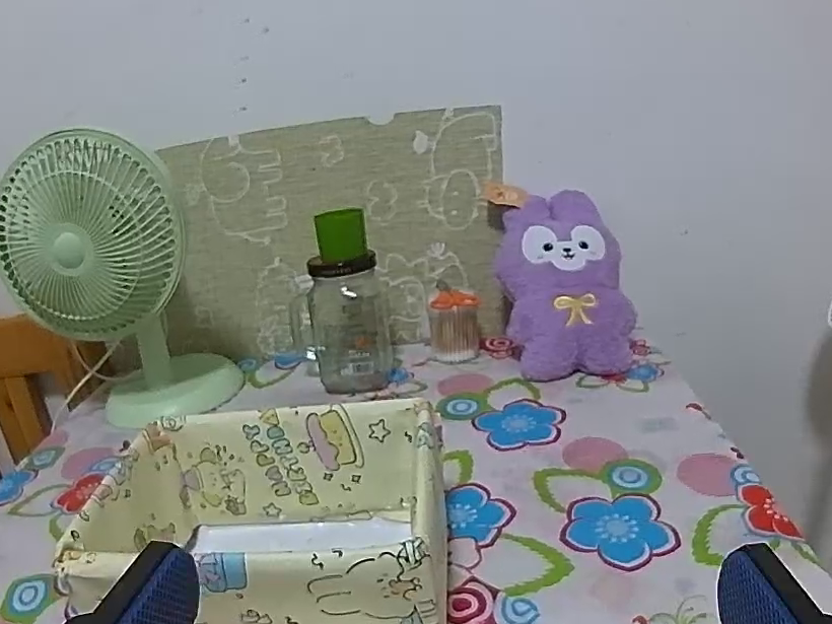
If I exchange the positions of the purple plush rabbit and the green desk fan, which way does the purple plush rabbit travel in this photo, right or left? Answer: left
To keep the green desk fan in the shot while discarding one half, left or right, which half goes? Answer: right
